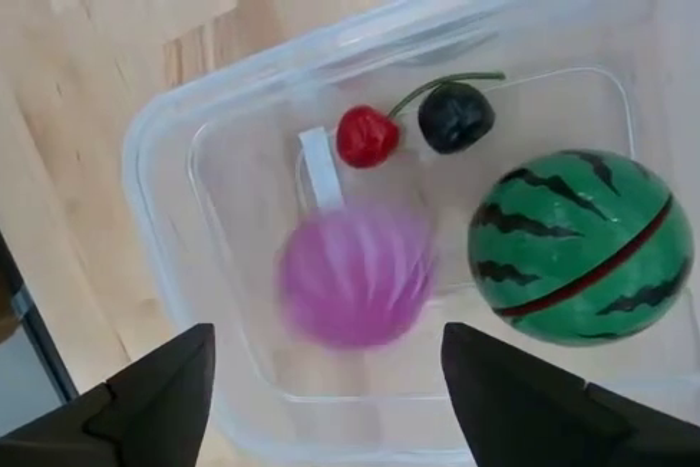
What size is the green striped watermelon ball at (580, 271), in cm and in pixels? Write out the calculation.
Physical span ≈ 5.8 cm
Opposite edges: (580, 150), (580, 345)
Apparent span = 345 - 150 = 195 px
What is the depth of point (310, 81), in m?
0.195
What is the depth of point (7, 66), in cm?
23.8
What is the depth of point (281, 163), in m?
0.210
